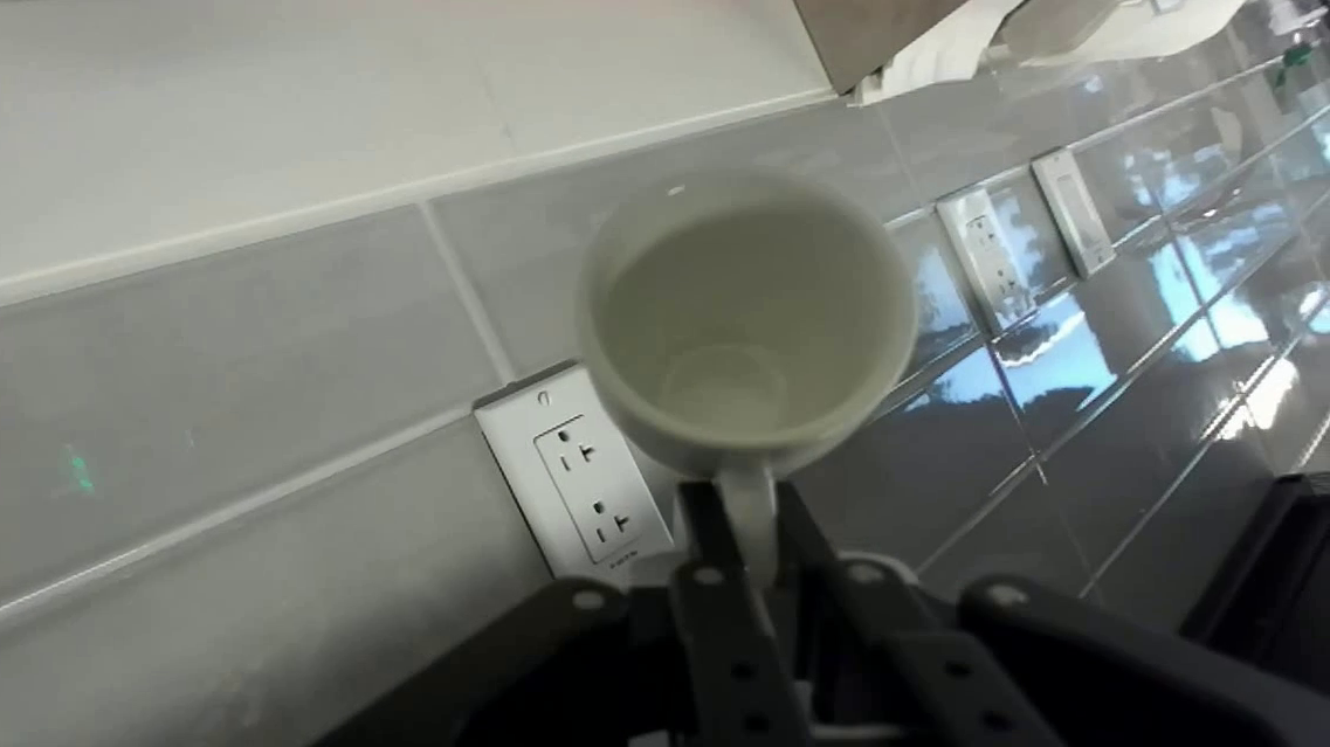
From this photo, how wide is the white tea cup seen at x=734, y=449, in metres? 0.062 m
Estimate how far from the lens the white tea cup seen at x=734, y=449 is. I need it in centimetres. 15.4 cm
